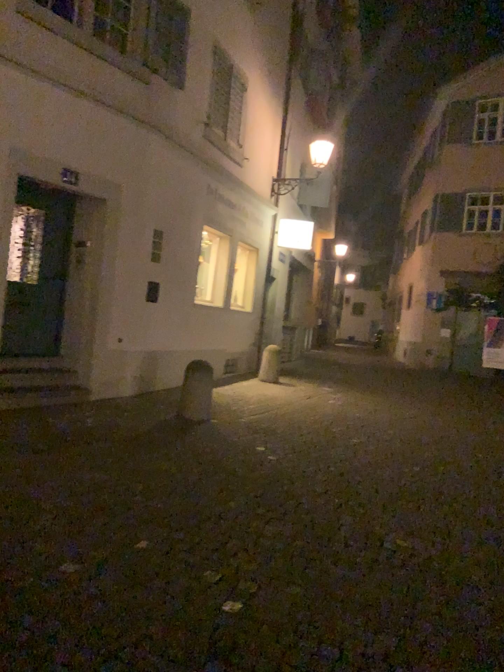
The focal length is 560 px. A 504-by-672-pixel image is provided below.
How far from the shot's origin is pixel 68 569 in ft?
9.36

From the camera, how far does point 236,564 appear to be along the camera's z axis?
3.19 meters

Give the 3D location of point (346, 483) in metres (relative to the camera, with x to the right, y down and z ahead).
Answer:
(0.84, 1.36, 4.94)

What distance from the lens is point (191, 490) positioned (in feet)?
13.8

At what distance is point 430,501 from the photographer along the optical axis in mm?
4742

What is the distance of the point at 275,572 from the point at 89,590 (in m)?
1.03

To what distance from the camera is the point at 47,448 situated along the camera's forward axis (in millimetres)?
4660

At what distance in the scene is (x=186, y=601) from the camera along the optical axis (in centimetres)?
275

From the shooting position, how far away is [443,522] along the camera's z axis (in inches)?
170

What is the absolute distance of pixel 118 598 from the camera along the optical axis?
2676 millimetres

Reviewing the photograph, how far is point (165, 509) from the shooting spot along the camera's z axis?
3807 mm

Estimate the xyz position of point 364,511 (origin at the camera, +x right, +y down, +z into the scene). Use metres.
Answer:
(0.88, 1.41, 4.33)

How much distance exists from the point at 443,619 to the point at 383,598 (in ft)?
1.03

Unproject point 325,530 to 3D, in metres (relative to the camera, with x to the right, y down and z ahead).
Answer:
(0.51, 1.39, 3.88)
